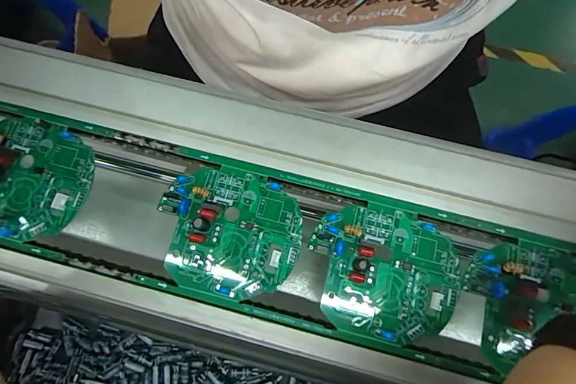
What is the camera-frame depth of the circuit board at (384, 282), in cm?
23.2
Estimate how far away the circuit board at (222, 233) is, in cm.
23.9
